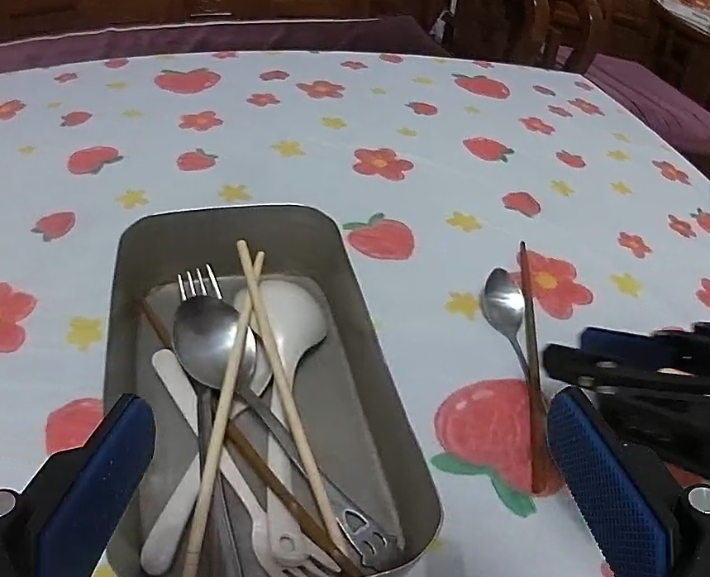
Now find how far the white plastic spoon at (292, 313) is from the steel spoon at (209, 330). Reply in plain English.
The estimated distance from the white plastic spoon at (292, 313) to the steel spoon at (209, 330) is 4.9 cm.

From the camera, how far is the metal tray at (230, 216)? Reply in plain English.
From the viewpoint of this photo, the metal tray at (230, 216) is 28.6 cm away.

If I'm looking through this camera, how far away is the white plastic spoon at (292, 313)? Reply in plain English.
In camera coordinates, the white plastic spoon at (292, 313) has a depth of 27.1 cm.

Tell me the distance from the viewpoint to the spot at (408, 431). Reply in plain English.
Seen from the camera, the spot at (408, 431) lies at a depth of 20.1 cm.

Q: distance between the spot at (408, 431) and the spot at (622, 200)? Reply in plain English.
Between the spot at (408, 431) and the spot at (622, 200), the distance is 38.6 cm.

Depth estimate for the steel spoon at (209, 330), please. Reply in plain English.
The distance between the camera and the steel spoon at (209, 330) comes out to 23.9 cm.

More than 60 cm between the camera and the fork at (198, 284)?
nope

